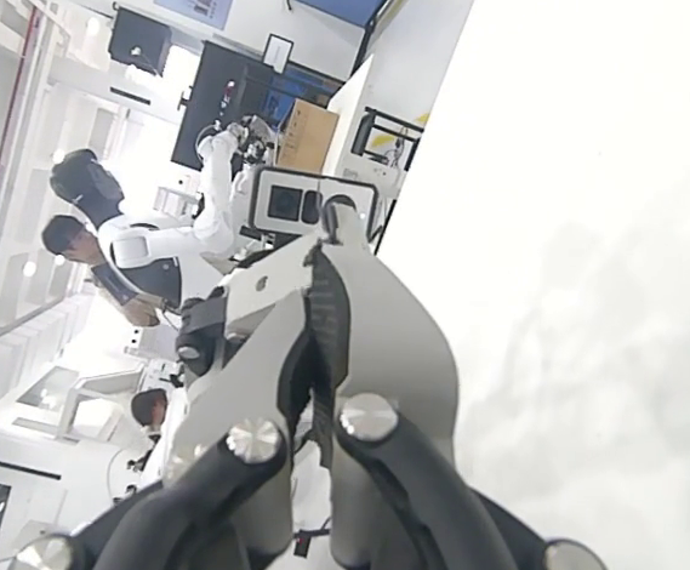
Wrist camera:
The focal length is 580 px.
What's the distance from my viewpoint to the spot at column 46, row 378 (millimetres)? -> Around 5690 mm.
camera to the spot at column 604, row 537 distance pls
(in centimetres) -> 22 cm, roughly.
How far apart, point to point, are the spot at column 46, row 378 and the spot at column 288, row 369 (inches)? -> Estimated: 256 in.
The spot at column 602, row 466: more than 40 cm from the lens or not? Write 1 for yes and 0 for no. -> 0
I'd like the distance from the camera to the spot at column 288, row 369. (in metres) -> It's 0.10 m away.
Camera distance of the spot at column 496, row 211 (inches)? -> Depth: 16 in.
